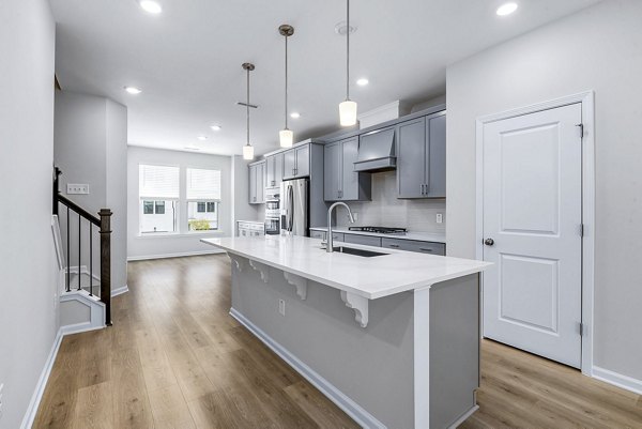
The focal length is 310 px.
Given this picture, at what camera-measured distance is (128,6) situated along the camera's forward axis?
7.50ft

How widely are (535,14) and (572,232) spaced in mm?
1678

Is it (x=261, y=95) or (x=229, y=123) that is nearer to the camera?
(x=261, y=95)

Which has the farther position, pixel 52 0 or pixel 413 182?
pixel 413 182

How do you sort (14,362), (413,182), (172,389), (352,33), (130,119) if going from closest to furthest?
(14,362) → (172,389) → (352,33) → (413,182) → (130,119)

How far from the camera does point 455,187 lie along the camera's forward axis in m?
3.10

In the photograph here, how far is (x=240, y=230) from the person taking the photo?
8.09 m

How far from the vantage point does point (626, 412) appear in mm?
1831

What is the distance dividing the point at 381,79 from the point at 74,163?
13.2 feet

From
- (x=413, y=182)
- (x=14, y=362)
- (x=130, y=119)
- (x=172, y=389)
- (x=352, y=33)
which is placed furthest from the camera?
(x=130, y=119)

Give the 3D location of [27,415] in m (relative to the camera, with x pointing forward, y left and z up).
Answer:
(1.68, 1.61, -1.10)

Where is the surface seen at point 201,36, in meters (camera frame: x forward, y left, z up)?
(2.67, 1.04, 1.55)

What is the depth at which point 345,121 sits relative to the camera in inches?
88.0

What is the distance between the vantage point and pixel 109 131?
4.18 metres

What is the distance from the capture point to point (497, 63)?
2.75 m

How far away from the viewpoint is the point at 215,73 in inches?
133

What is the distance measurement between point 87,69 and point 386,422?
4235mm

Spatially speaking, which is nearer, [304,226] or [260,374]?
[260,374]

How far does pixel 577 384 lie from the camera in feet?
6.97

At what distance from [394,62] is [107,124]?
379 cm

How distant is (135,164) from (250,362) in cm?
635

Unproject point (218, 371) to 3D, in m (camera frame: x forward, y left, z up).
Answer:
(2.28, 0.76, -1.17)

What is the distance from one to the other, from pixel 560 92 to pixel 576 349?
1965mm
